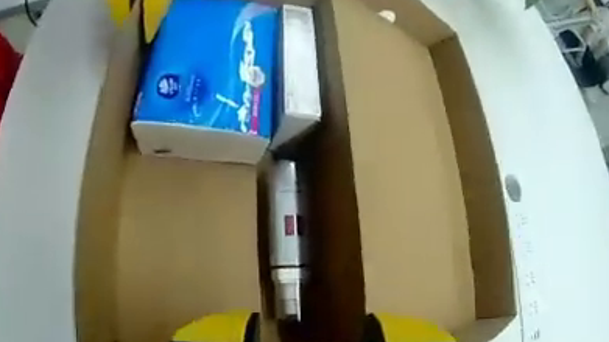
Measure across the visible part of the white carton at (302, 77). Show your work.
Actual span ≈ 2.9 cm
Edge pixels: (280, 76), (317, 79)
Apparent span = sqrt((317 - 280)^2 + (79 - 76)^2) = 37 px
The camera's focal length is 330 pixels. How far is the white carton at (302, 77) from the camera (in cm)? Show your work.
Distance = focal length * actual span / apparent span = 330 * 2.9 / 37 = 25.9 cm
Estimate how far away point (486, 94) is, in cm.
45.5
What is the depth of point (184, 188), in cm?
24.7
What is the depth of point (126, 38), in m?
0.191
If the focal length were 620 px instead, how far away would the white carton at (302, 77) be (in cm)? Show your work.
Distance = focal length * actual span / apparent span = 620 * 2.9 / 37 = 48.6 cm
